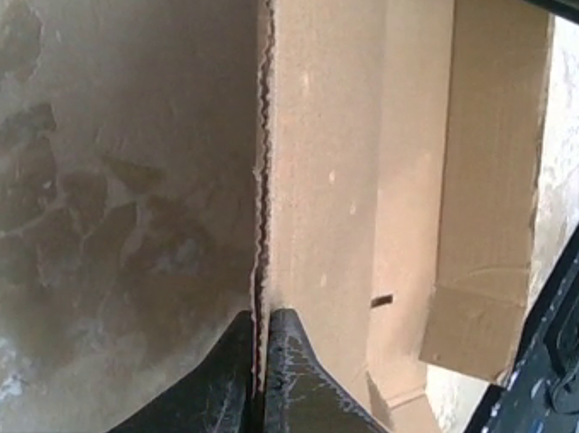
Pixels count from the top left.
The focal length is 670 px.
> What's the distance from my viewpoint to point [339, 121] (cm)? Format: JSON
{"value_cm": 18.6}
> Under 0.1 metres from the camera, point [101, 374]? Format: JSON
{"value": false}
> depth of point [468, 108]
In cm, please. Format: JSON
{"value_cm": 28.5}
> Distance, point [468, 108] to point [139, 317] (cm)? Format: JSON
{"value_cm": 16.3}
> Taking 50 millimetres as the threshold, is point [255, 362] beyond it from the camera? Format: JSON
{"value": true}
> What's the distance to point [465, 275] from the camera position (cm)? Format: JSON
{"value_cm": 29.6}
